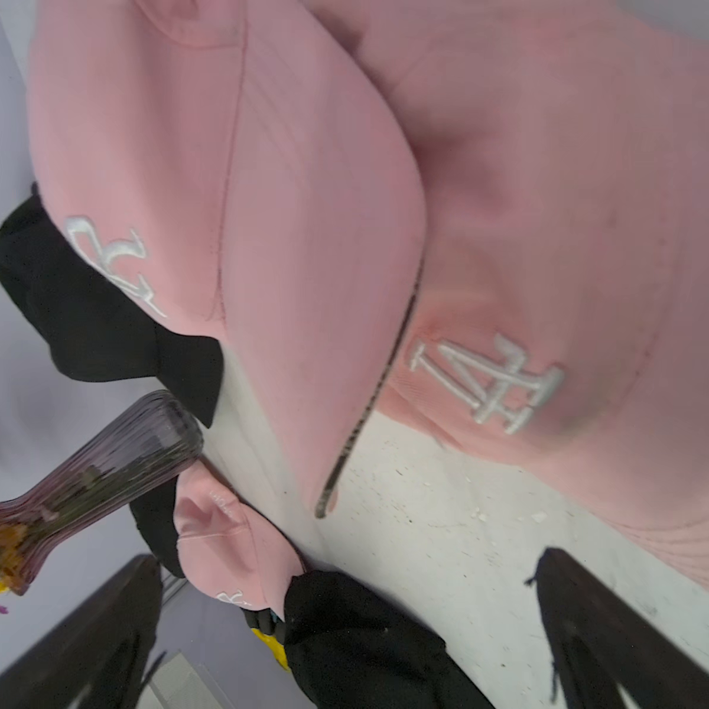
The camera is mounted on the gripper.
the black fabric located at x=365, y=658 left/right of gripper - right
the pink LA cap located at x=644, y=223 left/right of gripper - right
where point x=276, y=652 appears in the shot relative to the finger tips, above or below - below
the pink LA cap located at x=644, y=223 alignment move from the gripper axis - 6.9 centimeters right, then 7.1 centimeters up
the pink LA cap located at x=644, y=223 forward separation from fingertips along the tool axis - 3.3 centimeters
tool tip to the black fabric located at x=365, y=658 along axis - 13.5 centimeters
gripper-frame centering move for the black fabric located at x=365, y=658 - 1.6 centimeters right, then 29.3 centimeters down
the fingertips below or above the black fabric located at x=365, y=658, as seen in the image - above
